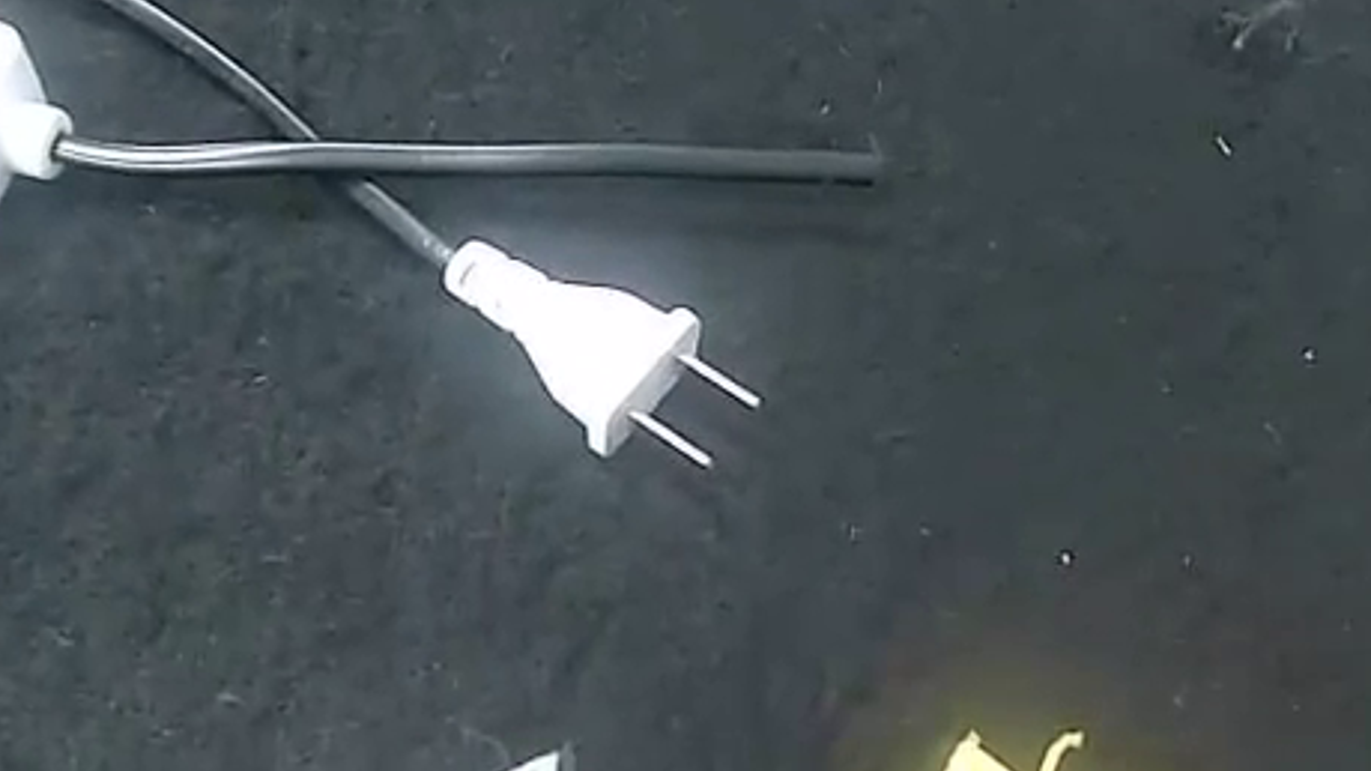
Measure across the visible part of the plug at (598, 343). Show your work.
Real span: about 2.2 cm
Endpoints: (547, 390), (644, 302)
Apparent span = sqrt((644 - 547)^2 + (390 - 302)^2) = 131 px
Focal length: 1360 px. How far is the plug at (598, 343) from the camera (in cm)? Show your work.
Depth = focal length * real span / apparent span = 1360 * 2.2 / 131 = 22.8 cm
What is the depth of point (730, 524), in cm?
21.4
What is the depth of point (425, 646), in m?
0.203
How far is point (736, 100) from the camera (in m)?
0.255
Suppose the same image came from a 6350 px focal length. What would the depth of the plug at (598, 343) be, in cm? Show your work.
Depth = focal length * real span / apparent span = 6350 * 2.2 / 131 = 106.6 cm
